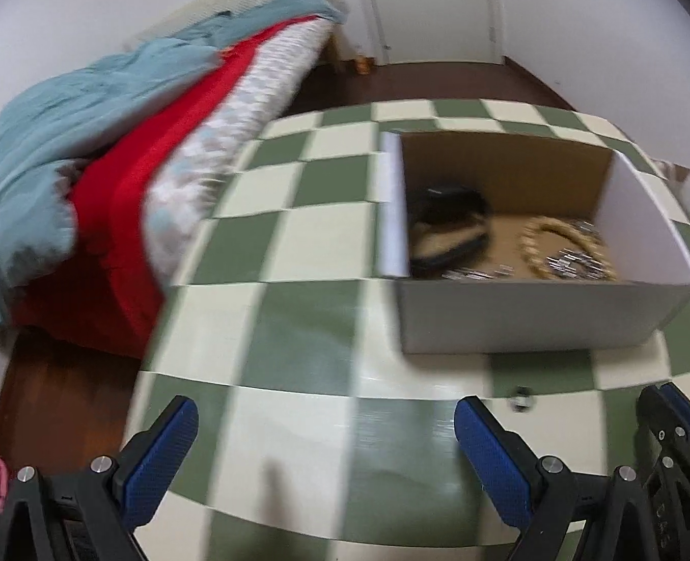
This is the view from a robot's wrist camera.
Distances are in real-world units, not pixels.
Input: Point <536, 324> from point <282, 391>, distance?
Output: 5.7 inches or so.
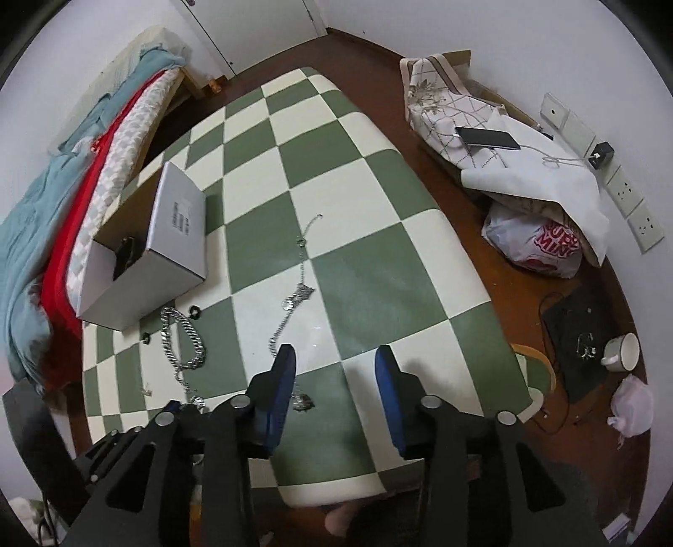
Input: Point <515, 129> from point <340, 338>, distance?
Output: 27.3 inches or so.
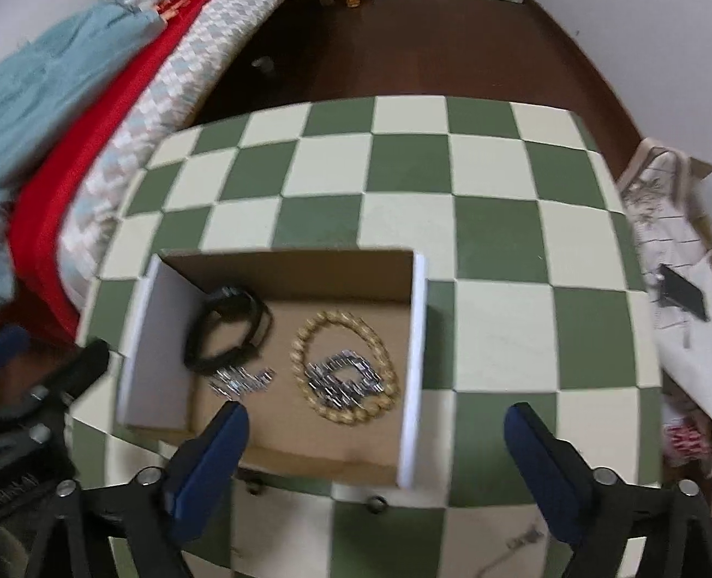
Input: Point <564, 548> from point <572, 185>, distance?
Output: 12.1 inches or so.
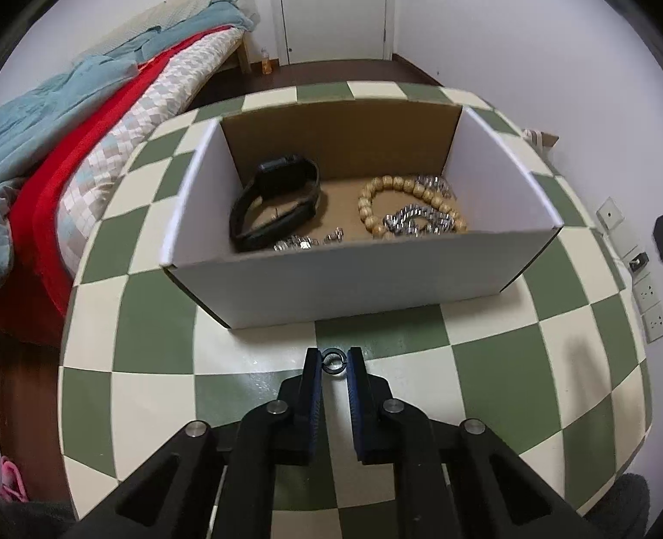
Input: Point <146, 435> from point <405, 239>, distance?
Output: 7.1 inches or so.
